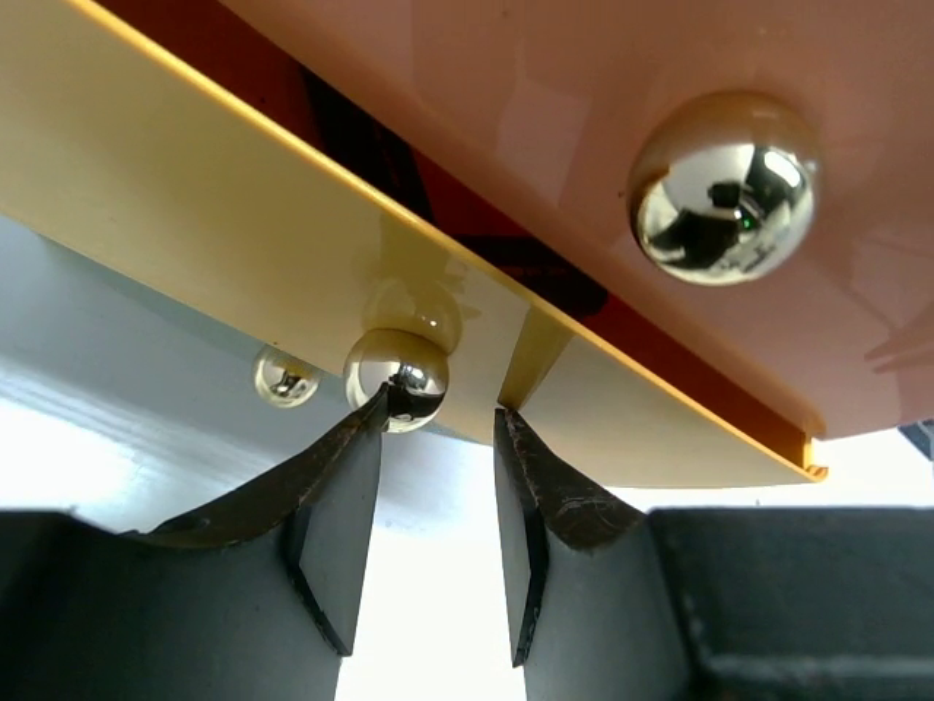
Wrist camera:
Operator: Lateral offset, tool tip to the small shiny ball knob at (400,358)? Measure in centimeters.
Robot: left by 0.7
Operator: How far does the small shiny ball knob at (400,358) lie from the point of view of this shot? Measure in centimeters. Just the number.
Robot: 12.6
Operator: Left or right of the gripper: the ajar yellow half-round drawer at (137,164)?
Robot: left
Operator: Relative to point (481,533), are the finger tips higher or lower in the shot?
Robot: higher
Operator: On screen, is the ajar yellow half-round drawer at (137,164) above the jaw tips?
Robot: yes
